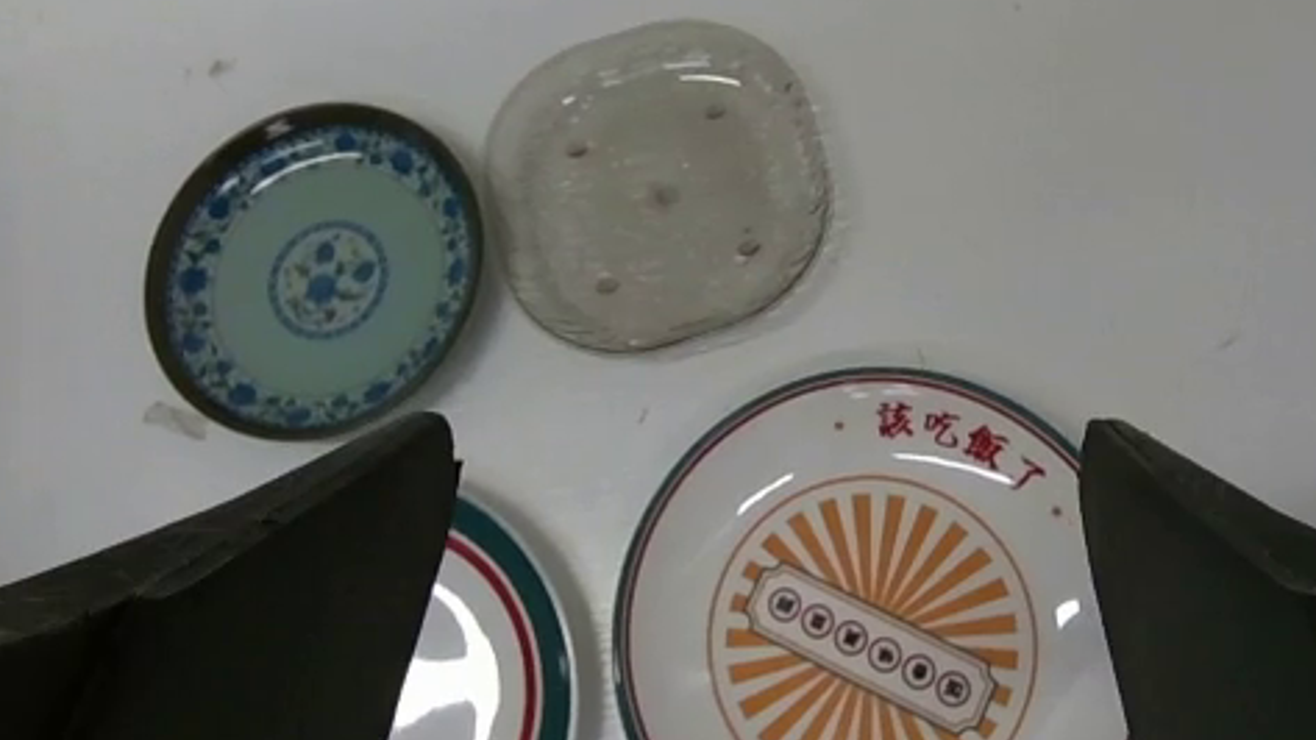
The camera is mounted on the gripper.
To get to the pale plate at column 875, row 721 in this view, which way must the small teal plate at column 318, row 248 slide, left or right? right
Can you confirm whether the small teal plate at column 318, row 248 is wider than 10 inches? no
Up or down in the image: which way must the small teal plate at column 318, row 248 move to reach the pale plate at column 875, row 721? down
